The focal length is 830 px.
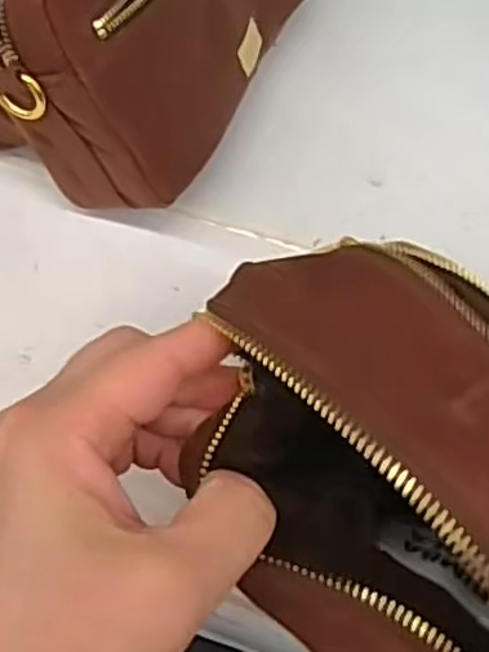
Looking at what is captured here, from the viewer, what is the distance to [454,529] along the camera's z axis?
19.7 centimetres

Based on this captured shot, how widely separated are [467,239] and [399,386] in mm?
200

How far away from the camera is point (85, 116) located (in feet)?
1.076

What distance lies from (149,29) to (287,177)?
0.113 metres

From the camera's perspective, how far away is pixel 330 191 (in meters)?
0.409

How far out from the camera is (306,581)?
23.8cm

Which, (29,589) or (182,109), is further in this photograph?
(182,109)

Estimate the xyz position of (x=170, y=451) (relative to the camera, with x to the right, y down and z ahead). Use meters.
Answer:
(-0.024, 0.040, 0.268)

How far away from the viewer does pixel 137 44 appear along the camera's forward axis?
12.80 inches

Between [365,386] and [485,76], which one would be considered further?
[485,76]

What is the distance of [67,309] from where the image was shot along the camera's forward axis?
14.31 inches

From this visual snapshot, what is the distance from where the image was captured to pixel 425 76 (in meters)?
0.447

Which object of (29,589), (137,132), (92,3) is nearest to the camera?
(29,589)

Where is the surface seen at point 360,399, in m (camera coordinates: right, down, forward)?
(0.029, 0.018, 0.212)

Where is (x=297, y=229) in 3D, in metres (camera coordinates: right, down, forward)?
(0.025, -0.046, 0.397)

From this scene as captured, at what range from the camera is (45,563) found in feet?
0.656

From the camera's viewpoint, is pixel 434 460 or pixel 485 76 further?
pixel 485 76

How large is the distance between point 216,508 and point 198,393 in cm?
5.7

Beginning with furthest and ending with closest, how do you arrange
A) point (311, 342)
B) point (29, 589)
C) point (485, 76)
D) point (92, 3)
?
point (485, 76), point (92, 3), point (311, 342), point (29, 589)

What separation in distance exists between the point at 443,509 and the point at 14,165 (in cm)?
29.1

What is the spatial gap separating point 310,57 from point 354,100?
3.5cm

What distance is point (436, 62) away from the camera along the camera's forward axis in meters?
0.451

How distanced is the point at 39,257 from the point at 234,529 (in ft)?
0.669
